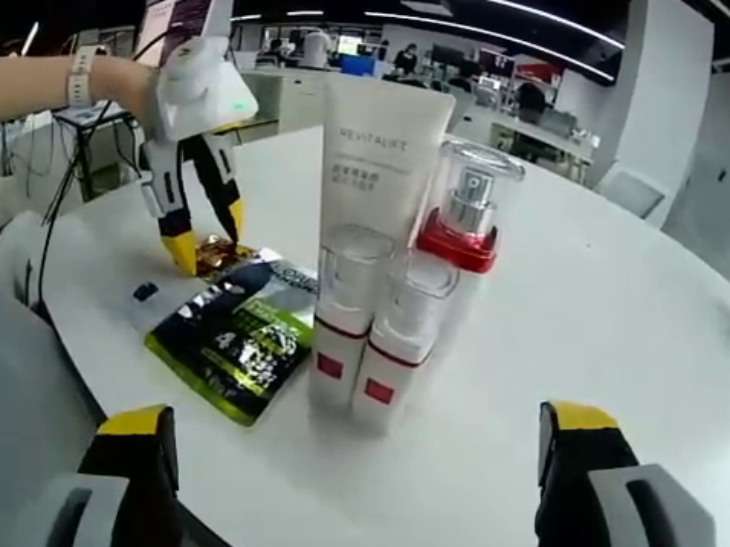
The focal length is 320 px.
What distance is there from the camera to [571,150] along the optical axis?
6.757ft

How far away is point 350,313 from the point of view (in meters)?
0.143

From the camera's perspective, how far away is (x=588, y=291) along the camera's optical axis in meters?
0.370

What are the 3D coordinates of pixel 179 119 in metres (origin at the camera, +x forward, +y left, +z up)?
(0.187, 0.134, 0.111)

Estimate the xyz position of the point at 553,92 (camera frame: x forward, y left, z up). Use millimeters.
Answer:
(3864, -2992, 2819)

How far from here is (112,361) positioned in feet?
0.610

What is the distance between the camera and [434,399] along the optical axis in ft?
0.715

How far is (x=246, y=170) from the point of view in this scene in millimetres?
507

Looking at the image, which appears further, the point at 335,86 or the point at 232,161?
the point at 232,161

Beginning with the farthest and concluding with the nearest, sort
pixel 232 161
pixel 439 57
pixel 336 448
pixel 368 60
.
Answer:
1. pixel 439 57
2. pixel 368 60
3. pixel 232 161
4. pixel 336 448

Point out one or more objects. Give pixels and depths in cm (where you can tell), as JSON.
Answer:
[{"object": "gold sachet", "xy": [219, 255], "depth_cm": 30.6}, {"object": "packet", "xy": [237, 330], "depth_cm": 23.4}, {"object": "tall white tube", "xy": [377, 182], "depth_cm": 14.3}, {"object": "clear-capped pump bottle", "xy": [461, 213]}, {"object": "round white bench", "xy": [607, 359], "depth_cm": 26.7}]

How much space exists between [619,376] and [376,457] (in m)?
0.269

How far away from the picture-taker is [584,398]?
0.741 ft

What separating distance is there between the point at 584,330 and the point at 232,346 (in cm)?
35.5

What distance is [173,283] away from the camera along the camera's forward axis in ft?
0.874

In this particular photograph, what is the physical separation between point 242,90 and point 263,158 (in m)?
0.386

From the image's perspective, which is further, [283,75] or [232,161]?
[283,75]

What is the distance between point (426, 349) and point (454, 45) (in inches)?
217.59
